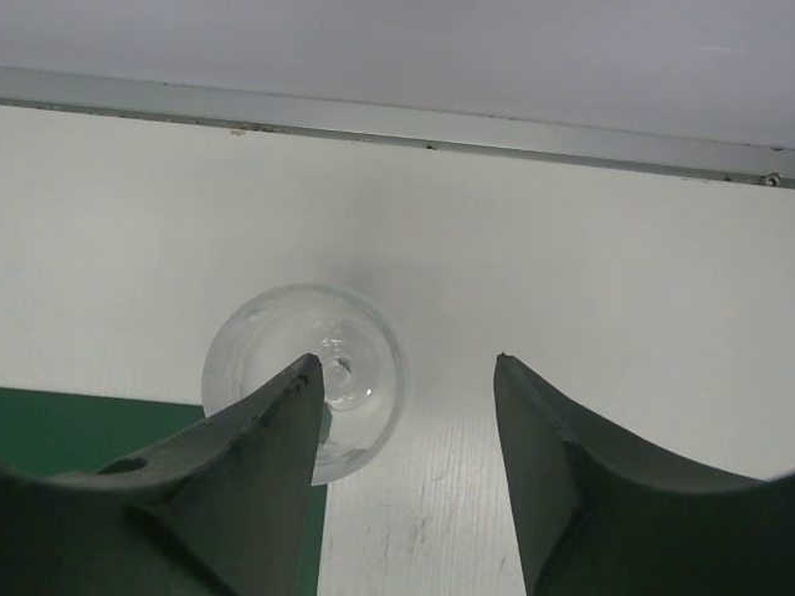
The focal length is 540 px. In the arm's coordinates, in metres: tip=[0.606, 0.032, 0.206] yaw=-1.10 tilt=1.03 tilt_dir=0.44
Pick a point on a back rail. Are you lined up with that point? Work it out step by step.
Back rail: at (383, 118)
Spot straight below the gripper: (395, 374)
Offset right in the image ≈ -0.009 m
Offset up in the image ≈ 0.170 m
Image right, in the arm's axes = (cos(yaw), sin(yaw)) = (cos(-1.10), sin(-1.10)) = (0.454, -0.891)
Image up, in the arm's axes = (-sin(yaw), cos(yaw)) = (0.891, 0.454)
Move = offset right × image right + offset up × image up = -0.009 × (0.454, -0.891) + 0.170 × (0.891, 0.454) = (0.147, 0.085) m
New position = tip + move = (0.606, 0.032) + (0.147, 0.085) = (0.753, 0.117) m
Length of the move = √(0.147² + 0.085²) = 0.170 m
Lined up (within 0.02 m)? 0.170 ≥ 0.02, so no
